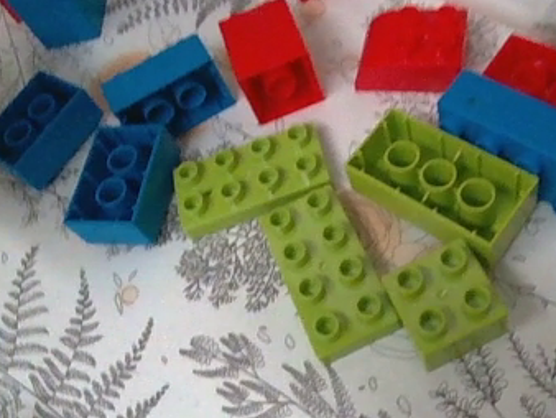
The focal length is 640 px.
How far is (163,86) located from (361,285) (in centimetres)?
12.0

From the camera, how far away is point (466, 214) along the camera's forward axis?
220 mm

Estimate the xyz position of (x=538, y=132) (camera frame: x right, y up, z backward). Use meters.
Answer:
(0.089, 0.026, -0.213)

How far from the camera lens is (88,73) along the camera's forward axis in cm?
34.1

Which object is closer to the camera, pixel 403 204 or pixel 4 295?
pixel 403 204

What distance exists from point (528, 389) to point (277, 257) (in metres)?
0.10

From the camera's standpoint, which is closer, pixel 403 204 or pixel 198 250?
pixel 403 204

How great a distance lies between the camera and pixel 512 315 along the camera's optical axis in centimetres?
21.6

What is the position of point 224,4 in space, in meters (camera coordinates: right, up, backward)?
(-0.027, 0.106, -0.338)

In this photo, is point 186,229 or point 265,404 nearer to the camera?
point 265,404

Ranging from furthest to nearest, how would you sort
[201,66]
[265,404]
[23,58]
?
1. [23,58]
2. [201,66]
3. [265,404]

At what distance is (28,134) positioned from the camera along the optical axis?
297mm

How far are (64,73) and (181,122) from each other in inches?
3.46

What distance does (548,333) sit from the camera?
0.688 feet

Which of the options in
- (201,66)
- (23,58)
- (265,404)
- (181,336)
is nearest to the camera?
(265,404)

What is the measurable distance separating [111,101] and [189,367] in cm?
11.7

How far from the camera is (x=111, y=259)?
0.28 meters

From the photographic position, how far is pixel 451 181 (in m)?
0.22

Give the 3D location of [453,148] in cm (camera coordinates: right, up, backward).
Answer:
(6.5, 2.2, -23.5)

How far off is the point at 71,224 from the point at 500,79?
6.97 inches

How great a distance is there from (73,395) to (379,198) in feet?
0.45

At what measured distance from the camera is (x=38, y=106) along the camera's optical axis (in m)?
0.31

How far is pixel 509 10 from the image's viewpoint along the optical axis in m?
0.24
